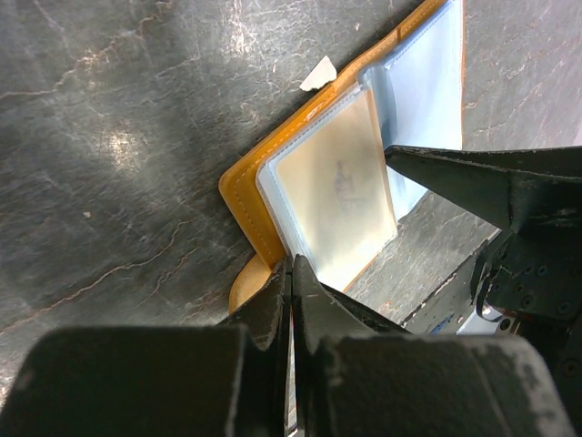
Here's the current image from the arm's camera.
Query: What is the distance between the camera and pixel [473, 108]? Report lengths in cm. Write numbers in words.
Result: twenty-four centimetres
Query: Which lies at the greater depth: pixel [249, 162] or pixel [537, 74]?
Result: pixel [537, 74]
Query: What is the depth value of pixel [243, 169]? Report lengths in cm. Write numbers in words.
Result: twelve centimetres
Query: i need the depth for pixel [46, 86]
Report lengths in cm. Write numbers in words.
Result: eight centimetres
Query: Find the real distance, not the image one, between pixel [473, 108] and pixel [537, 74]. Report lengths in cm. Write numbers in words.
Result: thirteen centimetres
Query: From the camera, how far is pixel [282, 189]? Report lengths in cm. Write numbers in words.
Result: thirteen centimetres
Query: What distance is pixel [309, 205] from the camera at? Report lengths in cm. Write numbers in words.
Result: fifteen centimetres
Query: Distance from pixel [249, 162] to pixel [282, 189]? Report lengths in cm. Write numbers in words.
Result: two centimetres
